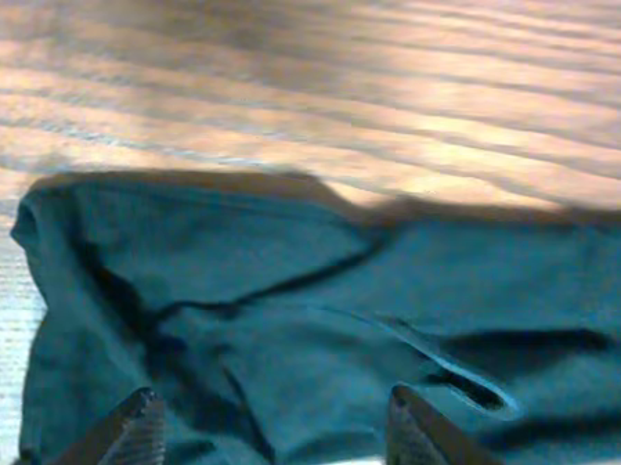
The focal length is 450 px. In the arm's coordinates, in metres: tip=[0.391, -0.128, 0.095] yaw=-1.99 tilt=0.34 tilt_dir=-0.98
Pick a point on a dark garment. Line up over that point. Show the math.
Dark garment: at (242, 303)
Spot straight below the gripper: (220, 290)
Gap right in the image ≈ 0.010 m
Gap up in the image ≈ -0.007 m
Image right, in the arm's axes = (cos(yaw), sin(yaw)) = (cos(-1.99), sin(-1.99)) = (-0.407, -0.913)
Image up, in the arm's axes = (-sin(yaw), cos(yaw)) = (0.913, -0.407)
Move = gap right × image right + gap up × image up = 0.010 × (-0.407, -0.913) + (-0.007) × (0.913, -0.407) = (-0.010, -0.006) m
New position = tip + move = (0.391, -0.128) + (-0.010, -0.006) = (0.381, -0.134) m
Length of the move = √((-0.010)² + (-0.006)²) = 0.012 m
Lined up before the move (within 0.02 m)? 0.012 < 0.02, so yes
